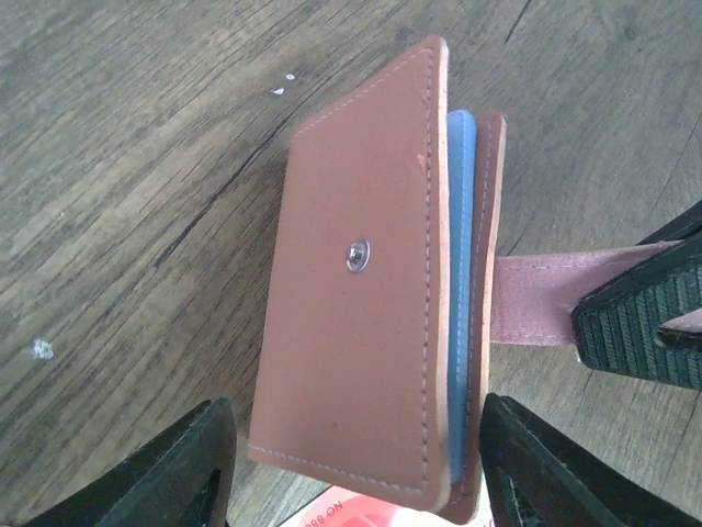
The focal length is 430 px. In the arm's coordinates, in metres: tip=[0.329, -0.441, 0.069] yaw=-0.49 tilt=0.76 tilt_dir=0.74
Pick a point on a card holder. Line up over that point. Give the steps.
Card holder: pixel (352, 400)
Going straight down, the gripper lands at: (358, 423)
Error right in the image ≈ -0.001 m
Error up in the image ≈ 0.005 m
Image right, in the arm's axes = (cos(yaw), sin(yaw)) = (cos(-0.49), sin(-0.49)) = (0.882, -0.471)
Image up, in the arm's axes = (-sin(yaw), cos(yaw)) = (0.471, 0.882)
Move = error right × image right + error up × image up = -0.001 × (0.882, -0.471) + 0.005 × (0.471, 0.882) = (0.001, 0.005) m
New position = tip + move = (0.329, -0.441) + (0.001, 0.005) = (0.330, -0.436) m
Distance to move = √(0.001² + 0.005²) = 0.005 m
Lined up already (within 0.02 m)? 0.005 < 0.02, so yes
